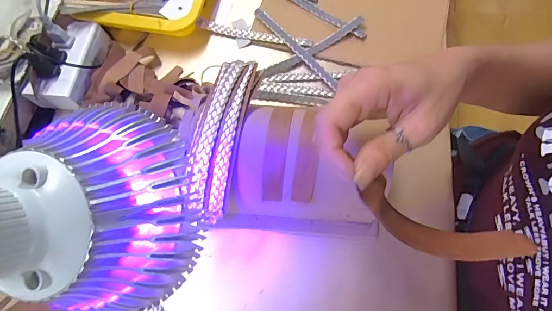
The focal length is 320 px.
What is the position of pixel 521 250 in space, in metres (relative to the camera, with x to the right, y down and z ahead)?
(0.174, 0.067, 0.225)

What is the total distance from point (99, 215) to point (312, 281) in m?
0.287

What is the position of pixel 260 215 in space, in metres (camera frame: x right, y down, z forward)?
(-0.018, 0.068, 0.366)

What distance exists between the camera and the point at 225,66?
0.324 metres

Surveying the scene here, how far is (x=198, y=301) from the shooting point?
1.157 feet

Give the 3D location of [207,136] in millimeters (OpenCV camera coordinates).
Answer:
(-61, -17, 280)

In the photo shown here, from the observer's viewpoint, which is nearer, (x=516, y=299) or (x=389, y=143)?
(x=389, y=143)

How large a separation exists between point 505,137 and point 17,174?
0.493 metres

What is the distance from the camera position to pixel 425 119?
202 millimetres

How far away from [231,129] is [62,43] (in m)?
0.303

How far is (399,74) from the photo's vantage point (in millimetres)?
194

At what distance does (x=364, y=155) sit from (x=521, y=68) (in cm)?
17.9

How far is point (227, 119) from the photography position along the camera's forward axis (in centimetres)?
29.0

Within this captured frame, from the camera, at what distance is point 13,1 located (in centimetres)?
46.8

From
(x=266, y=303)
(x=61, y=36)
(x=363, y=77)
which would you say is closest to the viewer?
(x=363, y=77)

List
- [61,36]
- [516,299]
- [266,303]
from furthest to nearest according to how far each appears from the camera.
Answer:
[61,36] → [266,303] → [516,299]

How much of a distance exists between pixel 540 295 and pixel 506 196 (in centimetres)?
8.3

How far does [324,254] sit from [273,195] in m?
0.102

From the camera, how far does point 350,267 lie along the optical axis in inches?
13.88

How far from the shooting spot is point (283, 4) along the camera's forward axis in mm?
486

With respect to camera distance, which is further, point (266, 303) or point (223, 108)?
point (266, 303)

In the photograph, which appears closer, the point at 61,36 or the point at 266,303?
the point at 266,303

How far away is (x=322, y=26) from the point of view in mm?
467
